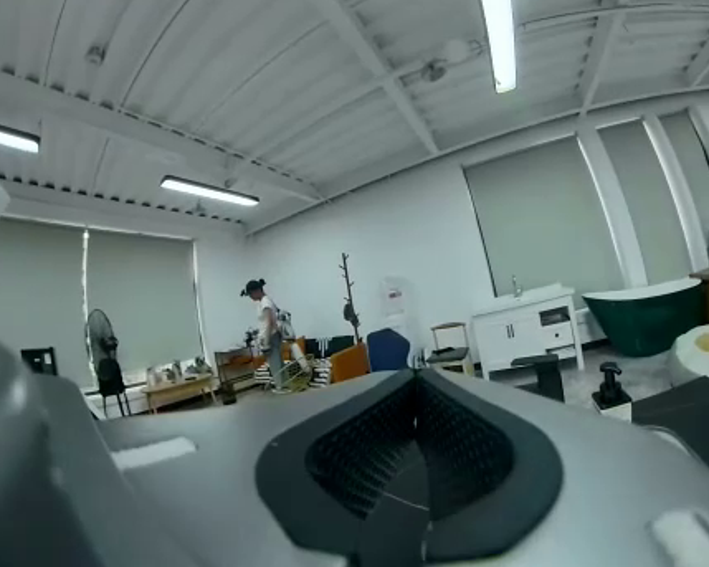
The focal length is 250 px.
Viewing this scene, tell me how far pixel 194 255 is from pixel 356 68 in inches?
151.43

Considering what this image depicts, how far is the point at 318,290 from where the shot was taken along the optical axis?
12.704 ft

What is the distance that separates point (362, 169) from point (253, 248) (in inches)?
105.26

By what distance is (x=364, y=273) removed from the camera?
3.43 metres

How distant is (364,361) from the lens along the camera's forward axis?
329.9cm

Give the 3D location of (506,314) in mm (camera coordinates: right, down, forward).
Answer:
(1374, 328, 2033)

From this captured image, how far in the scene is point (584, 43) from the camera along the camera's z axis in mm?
963

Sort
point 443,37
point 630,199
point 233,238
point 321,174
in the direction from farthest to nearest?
point 233,238 → point 321,174 → point 630,199 → point 443,37

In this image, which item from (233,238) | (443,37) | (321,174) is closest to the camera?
(443,37)

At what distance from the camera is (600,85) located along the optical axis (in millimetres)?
1353

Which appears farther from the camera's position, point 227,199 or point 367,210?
point 367,210

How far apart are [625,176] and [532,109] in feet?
4.51

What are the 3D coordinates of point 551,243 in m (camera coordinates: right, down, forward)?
(2.156, -0.395, 2.197)

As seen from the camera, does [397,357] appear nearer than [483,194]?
Yes

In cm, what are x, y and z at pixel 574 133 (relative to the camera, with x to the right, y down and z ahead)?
(252.8, -175.8, 188.3)

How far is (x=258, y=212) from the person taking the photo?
165.84 inches

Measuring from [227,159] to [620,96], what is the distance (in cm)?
447.9

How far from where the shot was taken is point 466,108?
2037mm

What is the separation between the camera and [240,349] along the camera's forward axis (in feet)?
13.31

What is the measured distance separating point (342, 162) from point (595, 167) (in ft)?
10.10

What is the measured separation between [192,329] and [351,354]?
2.76 meters

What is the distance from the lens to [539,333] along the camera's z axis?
1871 millimetres

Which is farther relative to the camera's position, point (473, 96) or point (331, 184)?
point (331, 184)
